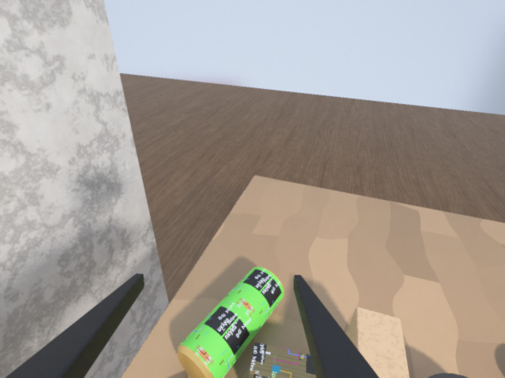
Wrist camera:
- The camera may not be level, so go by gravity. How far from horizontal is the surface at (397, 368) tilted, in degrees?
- about 0°
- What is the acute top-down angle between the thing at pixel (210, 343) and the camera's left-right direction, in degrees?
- about 54°
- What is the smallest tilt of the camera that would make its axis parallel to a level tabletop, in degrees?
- about 33°
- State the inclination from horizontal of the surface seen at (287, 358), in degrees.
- about 0°
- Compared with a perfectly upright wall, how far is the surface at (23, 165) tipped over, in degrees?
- about 0°
